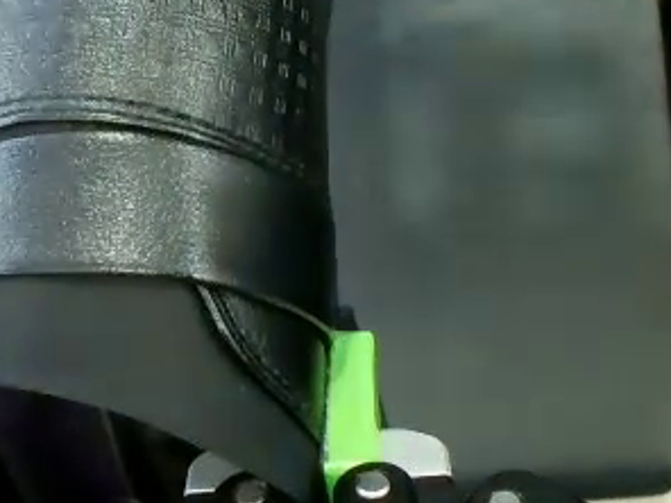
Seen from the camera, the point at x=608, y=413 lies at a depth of 0.287 meters.
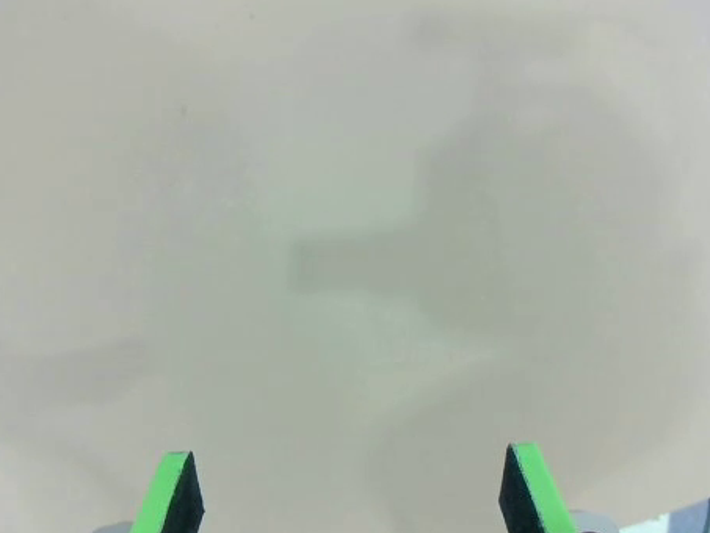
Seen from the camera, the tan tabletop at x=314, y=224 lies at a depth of 0.297 meters.
